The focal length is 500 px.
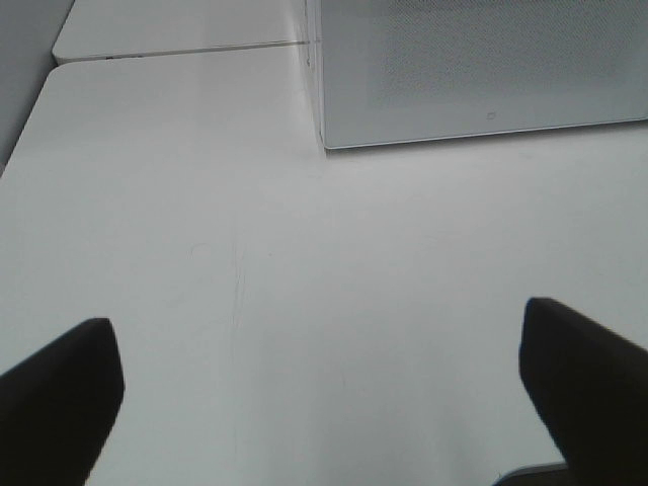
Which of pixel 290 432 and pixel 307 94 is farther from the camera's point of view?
pixel 307 94

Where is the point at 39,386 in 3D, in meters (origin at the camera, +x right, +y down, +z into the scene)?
(-0.050, 0.029, 0.090)

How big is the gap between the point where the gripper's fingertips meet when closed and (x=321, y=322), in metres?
0.288

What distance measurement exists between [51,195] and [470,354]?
42.7cm

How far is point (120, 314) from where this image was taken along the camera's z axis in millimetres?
416

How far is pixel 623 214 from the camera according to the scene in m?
0.466

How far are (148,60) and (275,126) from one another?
0.230 m

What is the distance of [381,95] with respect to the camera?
47.4cm

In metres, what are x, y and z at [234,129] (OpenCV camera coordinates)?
(-0.100, -0.105, 0.570)

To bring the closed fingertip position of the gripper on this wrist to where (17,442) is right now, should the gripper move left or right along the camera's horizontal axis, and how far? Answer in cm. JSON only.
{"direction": "left", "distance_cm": 5.0}

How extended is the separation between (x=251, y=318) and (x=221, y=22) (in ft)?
1.635

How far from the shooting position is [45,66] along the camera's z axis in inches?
26.33

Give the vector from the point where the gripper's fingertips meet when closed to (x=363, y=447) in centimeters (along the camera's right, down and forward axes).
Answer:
(2.8, 12.1, 22.0)

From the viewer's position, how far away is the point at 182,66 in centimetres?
65.9

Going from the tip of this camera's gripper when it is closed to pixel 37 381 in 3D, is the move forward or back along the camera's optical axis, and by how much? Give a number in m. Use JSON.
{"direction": "back", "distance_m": 0.031}

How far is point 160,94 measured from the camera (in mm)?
620

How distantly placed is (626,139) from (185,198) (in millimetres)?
464

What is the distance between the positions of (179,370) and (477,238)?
277mm

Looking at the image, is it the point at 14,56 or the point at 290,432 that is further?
the point at 14,56

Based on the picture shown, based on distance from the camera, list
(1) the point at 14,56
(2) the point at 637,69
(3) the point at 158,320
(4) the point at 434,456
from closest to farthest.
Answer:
(4) the point at 434,456, (3) the point at 158,320, (2) the point at 637,69, (1) the point at 14,56

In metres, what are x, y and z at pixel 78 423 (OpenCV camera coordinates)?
(-0.049, 0.041, 0.102)

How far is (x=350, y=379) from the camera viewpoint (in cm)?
37.2

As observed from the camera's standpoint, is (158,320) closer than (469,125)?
Yes

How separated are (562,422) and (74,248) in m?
0.454

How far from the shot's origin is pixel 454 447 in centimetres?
33.9

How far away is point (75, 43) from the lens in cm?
70.4

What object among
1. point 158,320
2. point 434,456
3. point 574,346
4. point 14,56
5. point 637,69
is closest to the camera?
point 574,346
